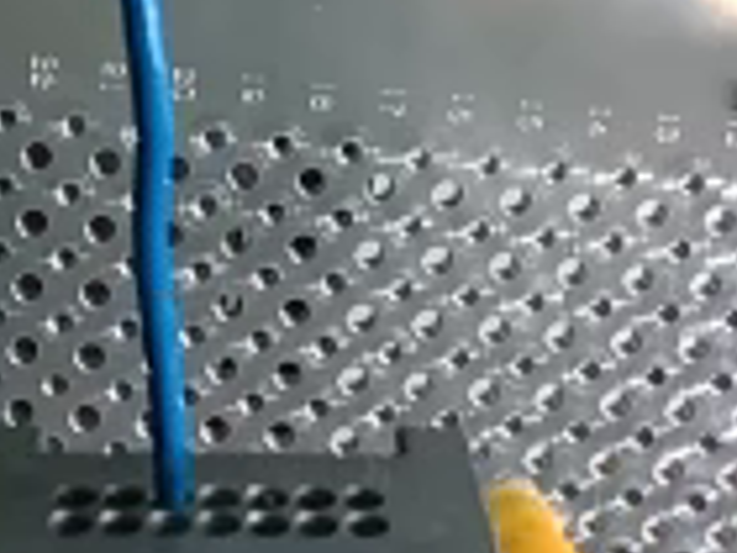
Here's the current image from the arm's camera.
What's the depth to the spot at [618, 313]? 48.2 centimetres
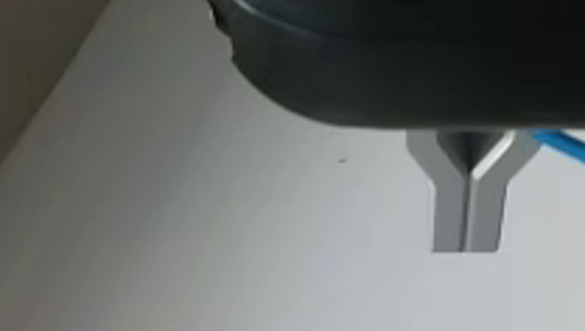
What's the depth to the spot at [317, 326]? 129.9 centimetres
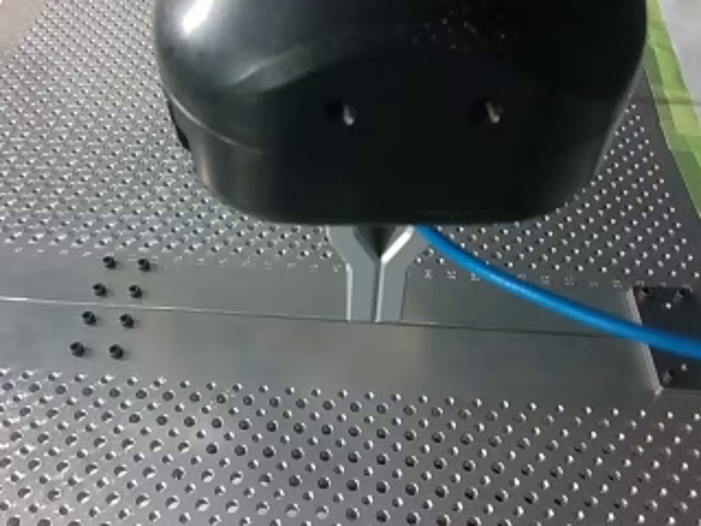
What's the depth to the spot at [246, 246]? 59.1 centimetres
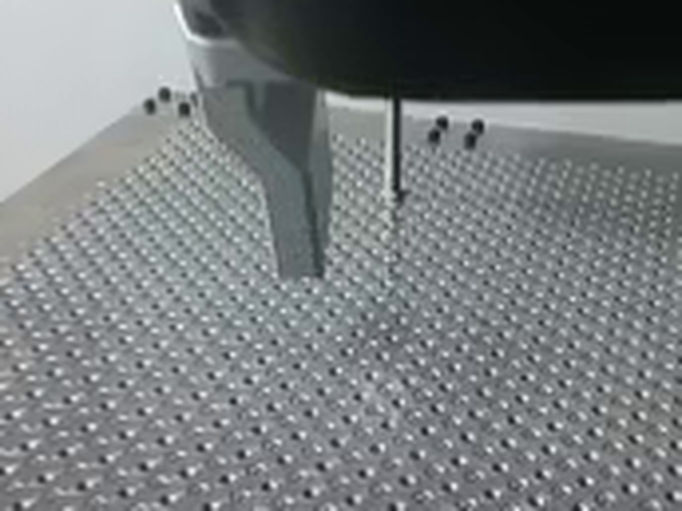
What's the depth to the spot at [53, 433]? 59.8 centimetres
